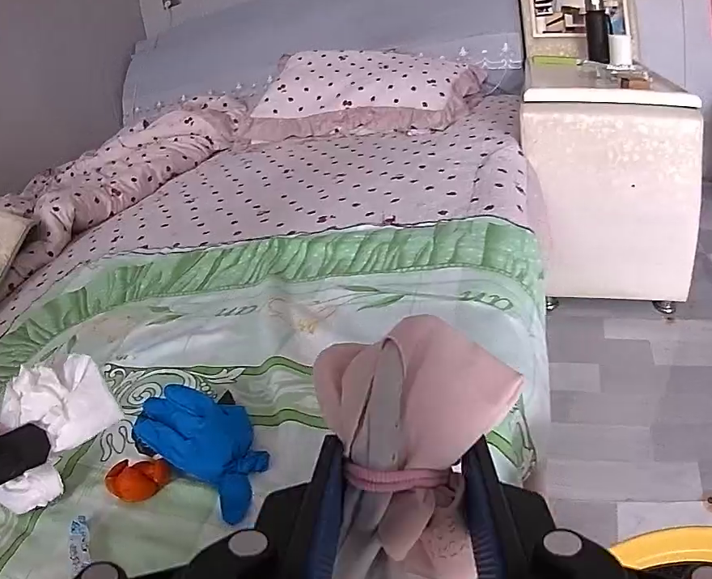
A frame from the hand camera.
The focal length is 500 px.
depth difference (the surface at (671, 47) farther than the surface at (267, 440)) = 48.4 inches
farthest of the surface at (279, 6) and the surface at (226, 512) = the surface at (279, 6)
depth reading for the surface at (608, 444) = 35.2 inches
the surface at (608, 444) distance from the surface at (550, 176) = 25.2 inches
